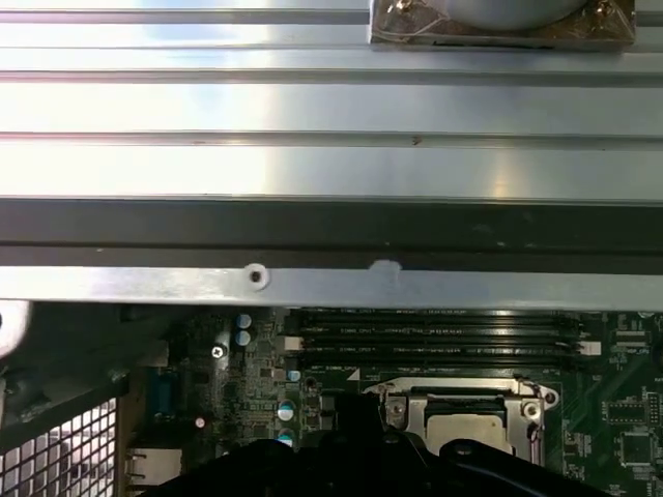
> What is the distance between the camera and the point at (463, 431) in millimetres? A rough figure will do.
About 206 mm from the camera.
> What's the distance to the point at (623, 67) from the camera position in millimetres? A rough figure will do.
Depth: 252 mm.
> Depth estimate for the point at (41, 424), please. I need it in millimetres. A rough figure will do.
It's roughly 134 mm from the lens.
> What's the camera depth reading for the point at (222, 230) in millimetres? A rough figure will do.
Depth: 73 mm.
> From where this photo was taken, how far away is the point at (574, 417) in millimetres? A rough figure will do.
It's roughly 214 mm from the lens.
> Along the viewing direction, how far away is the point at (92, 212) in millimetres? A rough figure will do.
73 mm, roughly.
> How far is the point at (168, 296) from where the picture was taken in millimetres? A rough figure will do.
It's 73 mm away.
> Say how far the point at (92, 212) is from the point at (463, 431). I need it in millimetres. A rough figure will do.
~198 mm
